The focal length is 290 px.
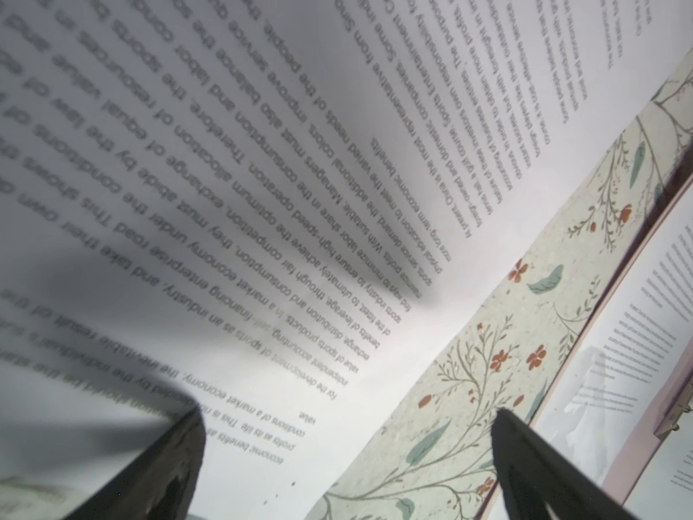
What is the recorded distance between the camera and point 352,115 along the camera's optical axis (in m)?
0.09

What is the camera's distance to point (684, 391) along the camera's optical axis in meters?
0.32

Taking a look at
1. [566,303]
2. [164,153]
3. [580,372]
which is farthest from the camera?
[580,372]

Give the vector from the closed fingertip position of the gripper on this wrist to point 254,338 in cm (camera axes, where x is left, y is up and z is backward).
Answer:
(2.9, 2.7, -0.1)

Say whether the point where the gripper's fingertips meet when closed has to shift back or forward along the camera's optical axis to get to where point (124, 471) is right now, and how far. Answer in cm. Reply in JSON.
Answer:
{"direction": "back", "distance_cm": 2.6}

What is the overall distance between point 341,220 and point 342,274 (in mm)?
18

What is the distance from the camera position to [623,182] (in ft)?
0.52

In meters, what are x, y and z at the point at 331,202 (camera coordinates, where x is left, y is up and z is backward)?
(0.005, 0.017, -0.092)

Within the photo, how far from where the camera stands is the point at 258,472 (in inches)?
4.46

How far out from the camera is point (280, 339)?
0.326 feet

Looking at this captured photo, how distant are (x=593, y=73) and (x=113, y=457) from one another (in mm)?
221

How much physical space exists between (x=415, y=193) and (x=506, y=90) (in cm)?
5.0

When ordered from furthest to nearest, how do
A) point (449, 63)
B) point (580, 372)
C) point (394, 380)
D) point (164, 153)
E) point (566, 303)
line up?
point (580, 372), point (566, 303), point (394, 380), point (449, 63), point (164, 153)

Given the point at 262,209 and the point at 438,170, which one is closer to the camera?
the point at 262,209

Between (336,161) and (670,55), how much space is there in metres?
0.18

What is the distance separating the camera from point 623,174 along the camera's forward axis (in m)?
0.16

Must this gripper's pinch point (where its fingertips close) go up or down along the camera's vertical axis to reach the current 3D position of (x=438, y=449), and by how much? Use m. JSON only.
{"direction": "down", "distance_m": 0.048}

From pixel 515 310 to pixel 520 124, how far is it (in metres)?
0.09

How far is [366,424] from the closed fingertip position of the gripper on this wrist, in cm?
4.2

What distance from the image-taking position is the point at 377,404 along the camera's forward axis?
129 mm

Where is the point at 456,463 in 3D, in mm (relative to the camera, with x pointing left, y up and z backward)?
(-66, -114, -175)

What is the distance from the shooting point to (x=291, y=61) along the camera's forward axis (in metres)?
0.08

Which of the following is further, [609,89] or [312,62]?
[609,89]

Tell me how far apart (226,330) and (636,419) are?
419mm

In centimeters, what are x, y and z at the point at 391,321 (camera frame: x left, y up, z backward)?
(-1.8, -2.3, -11.8)

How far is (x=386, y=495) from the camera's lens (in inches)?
6.07

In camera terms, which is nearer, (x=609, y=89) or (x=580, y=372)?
(x=609, y=89)
